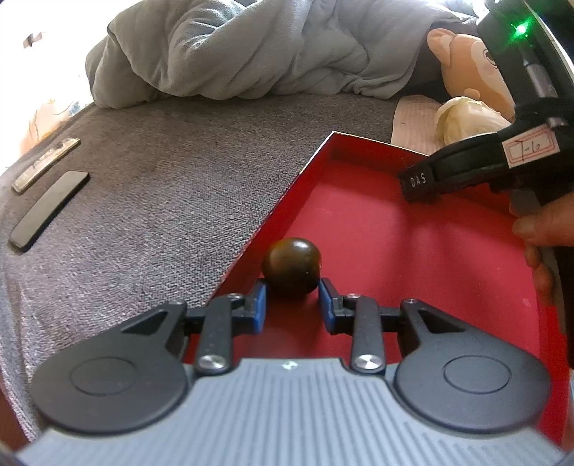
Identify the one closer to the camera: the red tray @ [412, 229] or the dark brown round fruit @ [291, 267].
dark brown round fruit
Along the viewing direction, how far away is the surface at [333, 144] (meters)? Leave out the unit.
0.257
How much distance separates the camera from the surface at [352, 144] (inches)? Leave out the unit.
10.1
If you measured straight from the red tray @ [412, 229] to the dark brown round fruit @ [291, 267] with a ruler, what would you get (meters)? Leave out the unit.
0.120
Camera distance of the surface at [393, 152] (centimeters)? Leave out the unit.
24.4
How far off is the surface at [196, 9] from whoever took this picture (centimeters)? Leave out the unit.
29.3
